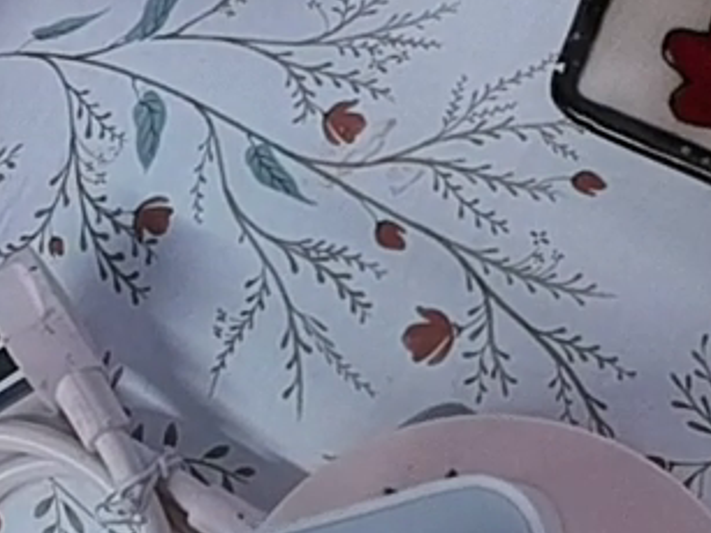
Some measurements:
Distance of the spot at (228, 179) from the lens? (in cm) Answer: 19.1
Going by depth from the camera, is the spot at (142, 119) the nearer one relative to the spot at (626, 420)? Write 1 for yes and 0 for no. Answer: 0
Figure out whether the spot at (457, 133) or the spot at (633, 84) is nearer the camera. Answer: spot at (633, 84)
